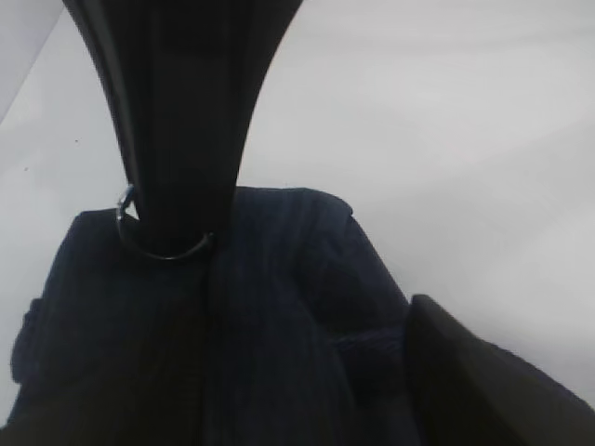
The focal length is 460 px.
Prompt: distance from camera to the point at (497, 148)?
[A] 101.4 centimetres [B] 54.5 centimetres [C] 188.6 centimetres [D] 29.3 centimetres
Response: D

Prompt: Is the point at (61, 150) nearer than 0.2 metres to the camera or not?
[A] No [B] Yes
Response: A

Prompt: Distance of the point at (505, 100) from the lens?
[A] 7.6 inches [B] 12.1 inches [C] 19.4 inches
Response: B

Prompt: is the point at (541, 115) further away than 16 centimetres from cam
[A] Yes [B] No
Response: A

